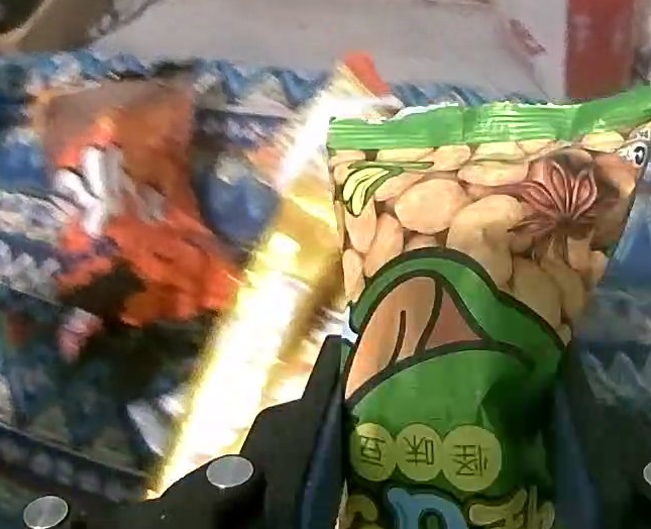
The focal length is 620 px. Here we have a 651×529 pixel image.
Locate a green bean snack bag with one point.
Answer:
[475,317]

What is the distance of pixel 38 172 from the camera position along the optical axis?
34.7 cm

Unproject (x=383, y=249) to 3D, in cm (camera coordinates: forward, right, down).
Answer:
(11.1, 1.0, -0.3)

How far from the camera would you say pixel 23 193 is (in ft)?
1.120

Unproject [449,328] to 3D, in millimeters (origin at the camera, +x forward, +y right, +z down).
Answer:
(101, 20, 11)

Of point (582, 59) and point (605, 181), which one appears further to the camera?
point (582, 59)

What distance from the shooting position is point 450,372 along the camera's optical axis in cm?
9.9

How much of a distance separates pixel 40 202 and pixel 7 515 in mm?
175

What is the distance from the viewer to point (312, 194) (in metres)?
0.269

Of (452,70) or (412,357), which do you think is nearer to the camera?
(412,357)

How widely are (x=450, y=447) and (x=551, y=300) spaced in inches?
1.20

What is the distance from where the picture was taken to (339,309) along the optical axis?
0.818 feet

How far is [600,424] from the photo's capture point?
8.7cm

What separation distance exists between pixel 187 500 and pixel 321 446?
24 millimetres

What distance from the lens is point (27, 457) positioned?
28.5 cm

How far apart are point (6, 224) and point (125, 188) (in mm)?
117

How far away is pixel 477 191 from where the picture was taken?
0.358 feet

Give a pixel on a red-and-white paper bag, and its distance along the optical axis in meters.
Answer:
(576, 3), 0.585 meters
